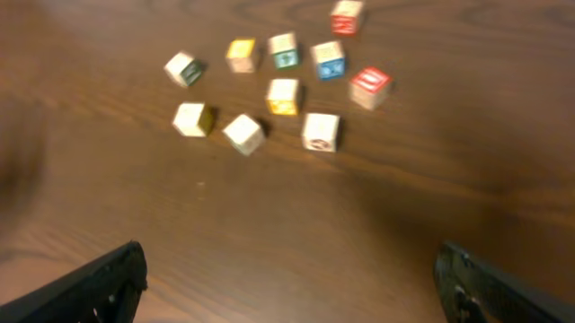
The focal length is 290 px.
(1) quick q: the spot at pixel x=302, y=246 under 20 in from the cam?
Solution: Yes
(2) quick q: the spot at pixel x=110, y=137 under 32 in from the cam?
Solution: Yes
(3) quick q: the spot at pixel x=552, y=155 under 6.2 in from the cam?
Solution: No
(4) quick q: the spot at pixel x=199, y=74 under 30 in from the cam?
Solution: Yes
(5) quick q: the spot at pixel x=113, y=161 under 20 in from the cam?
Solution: Yes
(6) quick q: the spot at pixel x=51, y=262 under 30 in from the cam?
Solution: Yes
